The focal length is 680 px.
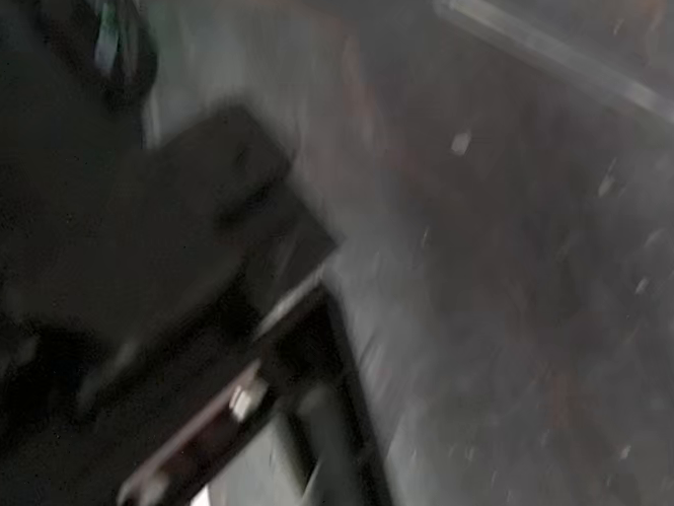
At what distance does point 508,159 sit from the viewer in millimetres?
322

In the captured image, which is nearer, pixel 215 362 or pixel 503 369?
pixel 215 362

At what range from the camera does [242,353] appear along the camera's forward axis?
12.3 centimetres

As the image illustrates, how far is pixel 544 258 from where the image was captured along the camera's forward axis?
0.303 meters

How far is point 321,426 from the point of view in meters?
0.136

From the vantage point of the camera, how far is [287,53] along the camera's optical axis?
37.9cm

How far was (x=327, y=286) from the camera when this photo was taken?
0.133 meters

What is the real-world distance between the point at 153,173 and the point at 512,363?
22.1 cm

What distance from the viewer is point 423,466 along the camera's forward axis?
0.298m

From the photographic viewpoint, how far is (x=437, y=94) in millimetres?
344

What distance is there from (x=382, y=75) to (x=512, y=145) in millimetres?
78

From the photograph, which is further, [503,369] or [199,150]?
[503,369]

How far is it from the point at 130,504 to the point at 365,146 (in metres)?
0.253

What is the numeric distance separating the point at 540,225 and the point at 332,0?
0.539 feet

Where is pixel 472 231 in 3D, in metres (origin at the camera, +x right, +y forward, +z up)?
(0.067, 0.319, 0.009)

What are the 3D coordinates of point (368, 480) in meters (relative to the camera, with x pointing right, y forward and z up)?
(0.008, 0.139, -0.043)

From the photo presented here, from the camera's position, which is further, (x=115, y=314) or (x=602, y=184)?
(x=602, y=184)
